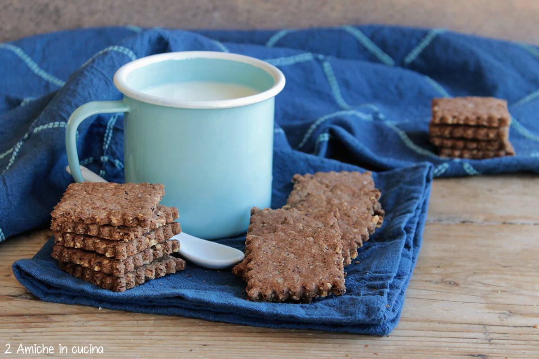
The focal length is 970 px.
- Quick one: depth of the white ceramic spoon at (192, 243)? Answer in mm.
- 491 mm
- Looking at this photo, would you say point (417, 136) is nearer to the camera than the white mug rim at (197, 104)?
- No
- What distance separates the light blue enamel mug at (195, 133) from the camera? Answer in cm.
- 47.8 cm
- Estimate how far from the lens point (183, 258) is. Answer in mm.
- 488 mm
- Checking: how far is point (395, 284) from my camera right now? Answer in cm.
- 47.0 cm
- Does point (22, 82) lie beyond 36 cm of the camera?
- Yes
